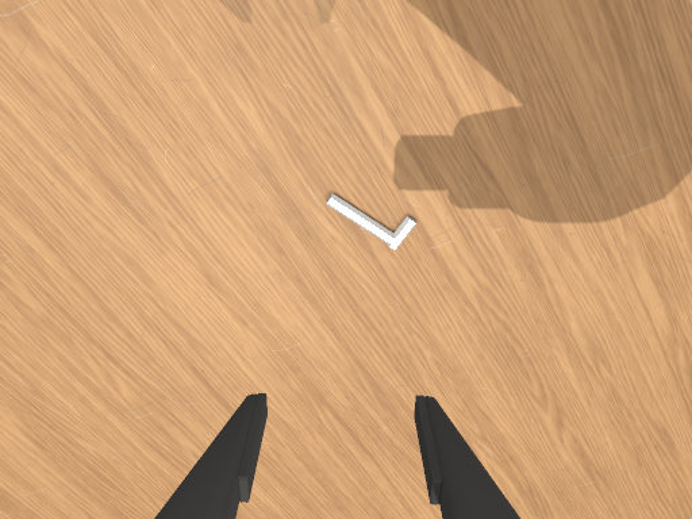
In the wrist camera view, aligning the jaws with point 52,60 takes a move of 16 centimetres left and 7 centimetres up.
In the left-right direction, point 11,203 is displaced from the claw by 20 centimetres left.
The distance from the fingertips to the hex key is 20 centimetres.
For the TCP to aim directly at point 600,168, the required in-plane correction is 15 centimetres right and 1 centimetre up.
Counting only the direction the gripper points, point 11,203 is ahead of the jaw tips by 20 centimetres.
